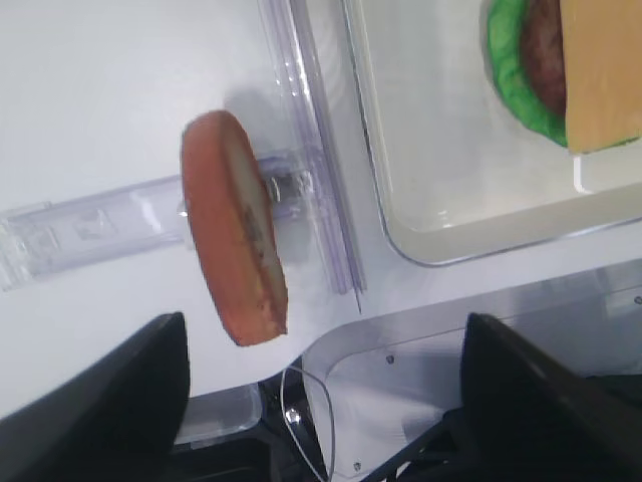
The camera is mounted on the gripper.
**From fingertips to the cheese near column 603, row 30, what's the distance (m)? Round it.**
0.16 m

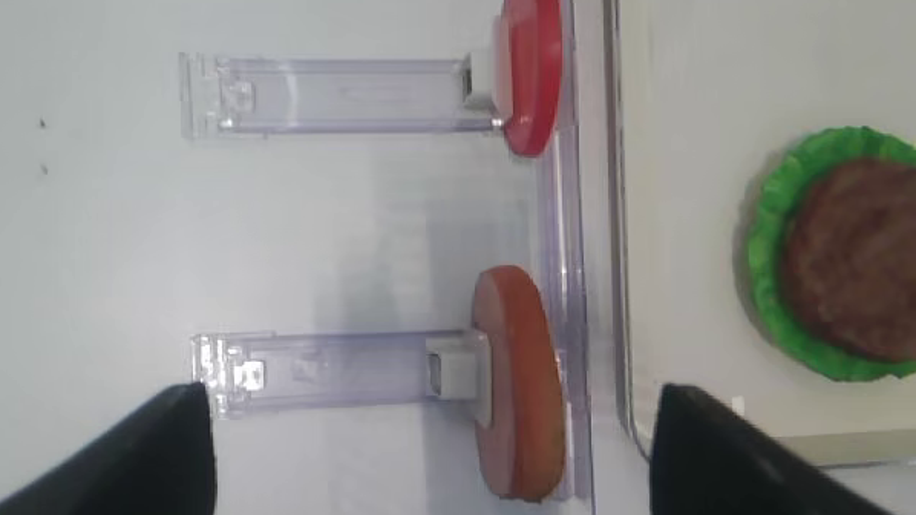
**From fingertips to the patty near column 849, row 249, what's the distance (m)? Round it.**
0.29 m

